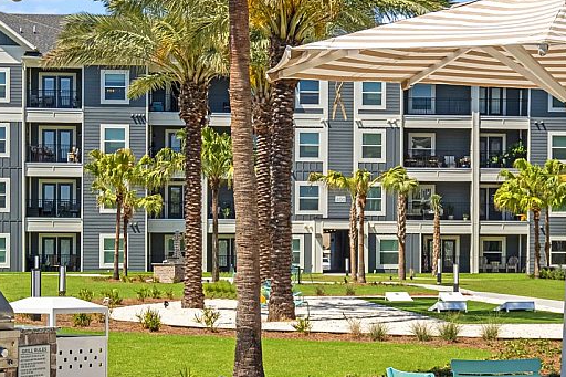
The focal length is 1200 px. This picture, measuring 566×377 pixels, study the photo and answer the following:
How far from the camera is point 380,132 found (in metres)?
66.3

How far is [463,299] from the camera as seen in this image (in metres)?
30.9

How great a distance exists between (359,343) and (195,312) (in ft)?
24.5

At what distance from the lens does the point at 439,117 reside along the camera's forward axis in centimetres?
6761

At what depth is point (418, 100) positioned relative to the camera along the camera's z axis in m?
67.7

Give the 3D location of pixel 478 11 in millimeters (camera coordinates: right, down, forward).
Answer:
(1164, -1053, 7180)

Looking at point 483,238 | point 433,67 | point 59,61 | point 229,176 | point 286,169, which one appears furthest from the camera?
point 483,238

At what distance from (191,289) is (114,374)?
515 inches

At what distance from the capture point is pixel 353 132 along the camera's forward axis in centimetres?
6588

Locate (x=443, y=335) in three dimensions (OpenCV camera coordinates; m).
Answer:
(3.10, 2.83, 22.94)

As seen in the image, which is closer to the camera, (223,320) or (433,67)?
(433,67)

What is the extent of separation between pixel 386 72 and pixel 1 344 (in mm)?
3598

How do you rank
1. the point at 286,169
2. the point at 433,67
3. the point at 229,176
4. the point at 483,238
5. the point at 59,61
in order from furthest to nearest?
1. the point at 483,238
2. the point at 229,176
3. the point at 59,61
4. the point at 286,169
5. the point at 433,67

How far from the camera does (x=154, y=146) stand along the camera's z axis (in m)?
62.2

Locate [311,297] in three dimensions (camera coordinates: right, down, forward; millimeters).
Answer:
(876, 3393, 37120)

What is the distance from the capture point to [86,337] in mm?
10416

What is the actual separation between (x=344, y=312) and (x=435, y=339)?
743 centimetres

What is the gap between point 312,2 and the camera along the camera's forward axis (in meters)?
25.3

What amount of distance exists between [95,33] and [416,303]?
39.2 ft

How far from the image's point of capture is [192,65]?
107ft

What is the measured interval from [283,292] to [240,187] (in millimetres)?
12947

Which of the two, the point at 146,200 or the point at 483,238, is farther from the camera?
the point at 483,238

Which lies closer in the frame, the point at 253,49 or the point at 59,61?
the point at 253,49
